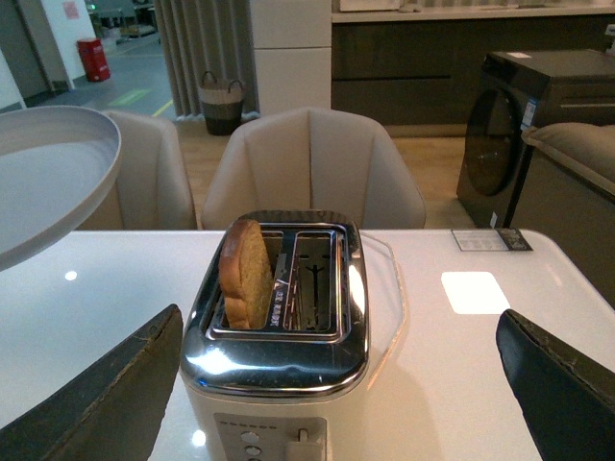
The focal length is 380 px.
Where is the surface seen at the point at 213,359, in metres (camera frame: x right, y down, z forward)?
(-0.069, 0.091, 0.279)

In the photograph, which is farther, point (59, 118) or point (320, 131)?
point (320, 131)

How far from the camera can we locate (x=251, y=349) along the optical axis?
284 millimetres

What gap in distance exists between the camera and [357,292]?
0.338 meters

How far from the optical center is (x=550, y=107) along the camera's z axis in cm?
151.3

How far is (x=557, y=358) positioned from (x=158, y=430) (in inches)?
3.52

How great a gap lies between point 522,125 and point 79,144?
176.5 cm

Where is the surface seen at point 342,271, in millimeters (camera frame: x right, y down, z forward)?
(33, 35, 366)

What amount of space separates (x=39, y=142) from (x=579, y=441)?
415 millimetres

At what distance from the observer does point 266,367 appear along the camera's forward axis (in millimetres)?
273

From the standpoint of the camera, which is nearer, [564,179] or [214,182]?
[214,182]

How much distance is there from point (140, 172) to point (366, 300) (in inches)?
30.79

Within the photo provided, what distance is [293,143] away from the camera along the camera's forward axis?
91.5 centimetres

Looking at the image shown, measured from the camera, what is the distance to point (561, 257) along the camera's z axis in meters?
0.693

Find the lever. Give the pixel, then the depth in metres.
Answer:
[299,442], 0.290 metres

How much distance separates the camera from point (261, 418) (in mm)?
276

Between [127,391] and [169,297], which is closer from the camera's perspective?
[127,391]

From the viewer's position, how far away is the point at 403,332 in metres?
0.545
